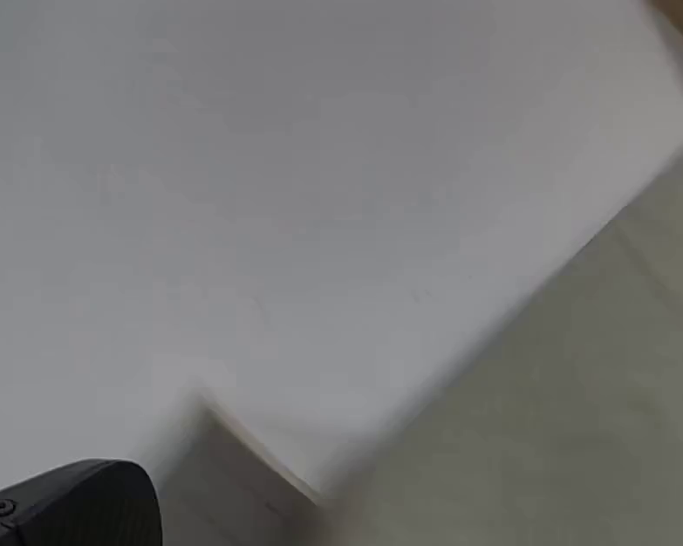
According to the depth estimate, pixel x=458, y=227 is 1.10 m from the camera.
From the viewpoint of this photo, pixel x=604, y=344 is 0.66 m away.
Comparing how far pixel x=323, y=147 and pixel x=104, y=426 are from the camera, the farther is pixel x=104, y=426.
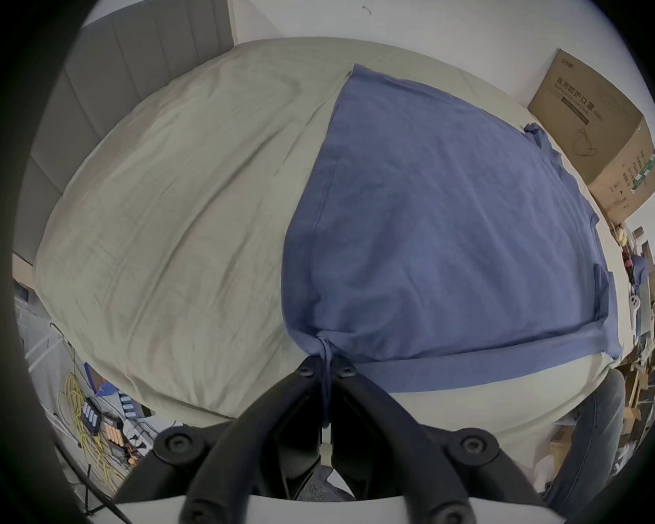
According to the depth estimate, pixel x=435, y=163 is 0.19 m from the camera.
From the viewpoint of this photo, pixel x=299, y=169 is 0.17 m away.
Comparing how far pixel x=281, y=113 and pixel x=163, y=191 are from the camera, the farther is pixel x=281, y=113.
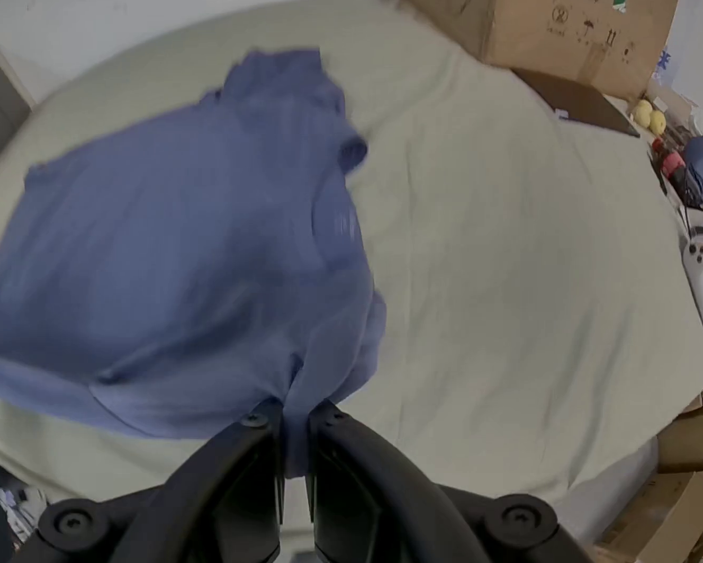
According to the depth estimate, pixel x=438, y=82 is 0.39 m from the camera.
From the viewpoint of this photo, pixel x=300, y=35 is 0.49 m away.
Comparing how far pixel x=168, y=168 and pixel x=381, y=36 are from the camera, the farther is pixel x=381, y=36.
